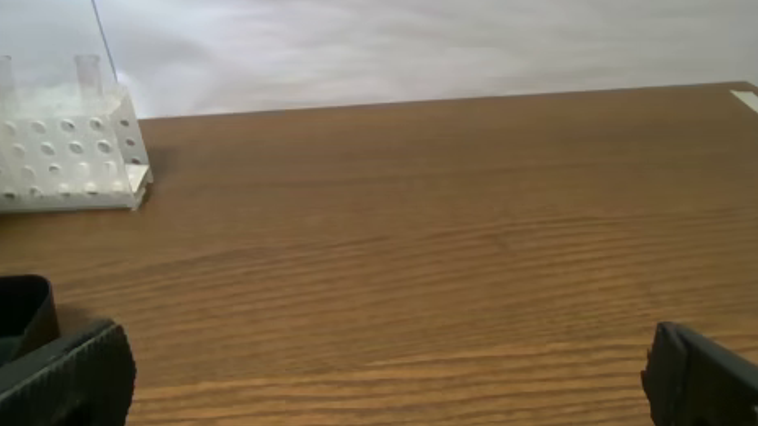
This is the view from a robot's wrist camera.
Measure how far the white rack at (15, 150) is from the gripper's fingertips. 0.440 metres
